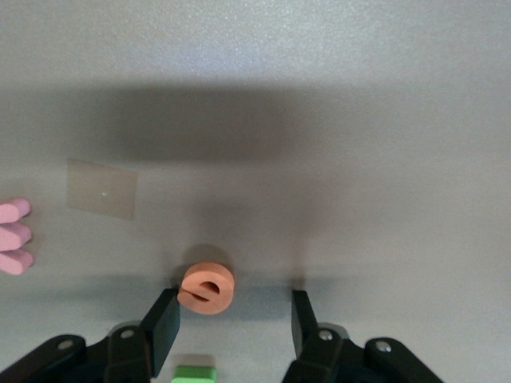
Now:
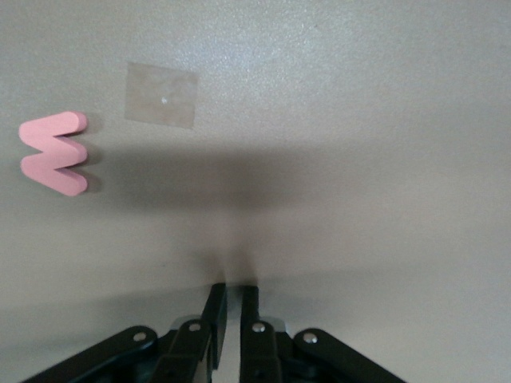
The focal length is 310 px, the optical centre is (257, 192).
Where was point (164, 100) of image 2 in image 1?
[104, 194]
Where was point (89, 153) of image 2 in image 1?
[34, 233]
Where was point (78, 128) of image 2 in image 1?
[20, 218]
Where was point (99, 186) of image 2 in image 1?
[45, 259]
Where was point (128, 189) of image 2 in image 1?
[73, 266]
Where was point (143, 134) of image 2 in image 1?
[85, 221]
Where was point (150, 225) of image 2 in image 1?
[95, 296]
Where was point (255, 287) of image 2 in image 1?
on the gripper
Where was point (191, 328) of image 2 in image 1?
on the gripper
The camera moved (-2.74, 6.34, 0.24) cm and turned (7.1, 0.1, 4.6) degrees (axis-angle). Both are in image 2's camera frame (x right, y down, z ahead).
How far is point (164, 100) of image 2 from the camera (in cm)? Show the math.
Match in image 1: (104, 194)
Lens distortion: small
Corrected for the turn = (104, 194) rotated by (-7.1, -0.1, -4.6) degrees = (104, 245)
Disparity in y = 245 - 100 = 145 px
Pixels from centre = 245 - 192 = 53 px
Depth = (focal length * move down - pixels from centre * move ahead) / disparity = (310 * 6.34 - 53 * 0.24) / 145 = (1965.4 - 12.72) / 145 = 1952.68 / 145 = 13.5 cm
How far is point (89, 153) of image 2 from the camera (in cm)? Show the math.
Match in image 1: (34, 233)
Lens distortion: small
Corrected for the turn = (34, 233) rotated by (-7.1, -0.1, -4.6) degrees = (33, 292)
Disparity in y = 292 - 153 = 139 px
Pixels from centre = 292 - 192 = 100 px
Depth = (focal length * move down - pixels from centre * move ahead) / disparity = (310 * 6.34 - 100 * 0.24) / 139 = (1965.4 - 24) / 139 = 1941.4 / 139 = 14.0 cm
